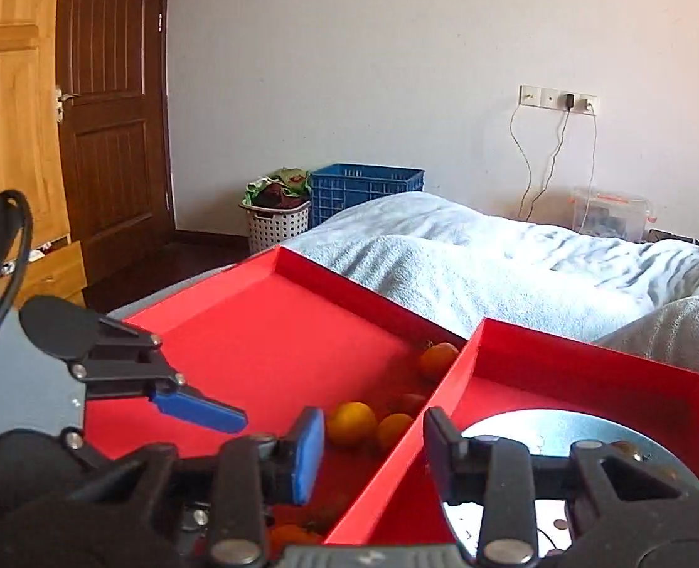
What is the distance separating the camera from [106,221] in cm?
223.8

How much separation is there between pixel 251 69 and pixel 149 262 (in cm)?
119.4

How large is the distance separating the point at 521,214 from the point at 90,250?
2.131 m

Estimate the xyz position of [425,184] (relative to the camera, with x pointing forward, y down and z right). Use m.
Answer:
(2.129, -0.468, 0.349)

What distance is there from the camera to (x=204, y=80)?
2.360 metres

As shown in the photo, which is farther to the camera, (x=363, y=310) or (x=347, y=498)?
(x=363, y=310)

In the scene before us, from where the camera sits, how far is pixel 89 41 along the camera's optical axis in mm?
1816

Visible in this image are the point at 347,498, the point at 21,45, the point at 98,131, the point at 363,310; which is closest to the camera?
the point at 347,498

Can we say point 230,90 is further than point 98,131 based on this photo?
Yes

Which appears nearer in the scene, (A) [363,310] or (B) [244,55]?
(A) [363,310]

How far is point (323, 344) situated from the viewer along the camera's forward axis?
44.3 centimetres

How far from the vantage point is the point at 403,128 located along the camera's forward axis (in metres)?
2.079

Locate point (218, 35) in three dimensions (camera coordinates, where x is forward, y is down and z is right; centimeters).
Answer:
(223.0, -136.2, -72.6)

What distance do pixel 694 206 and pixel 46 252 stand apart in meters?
2.664

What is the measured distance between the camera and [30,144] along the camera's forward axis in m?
1.262

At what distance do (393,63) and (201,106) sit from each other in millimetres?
1120

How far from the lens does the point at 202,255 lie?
8.388 ft

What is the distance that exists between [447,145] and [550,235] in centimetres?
107.8

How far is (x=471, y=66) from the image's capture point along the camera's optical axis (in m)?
1.867

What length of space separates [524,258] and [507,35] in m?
1.372

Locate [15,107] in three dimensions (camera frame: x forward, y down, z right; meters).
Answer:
(1.159, -0.587, -1.099)

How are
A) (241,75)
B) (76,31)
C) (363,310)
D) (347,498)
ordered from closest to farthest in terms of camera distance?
(347,498) → (363,310) → (76,31) → (241,75)

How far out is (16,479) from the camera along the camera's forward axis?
0.408 ft
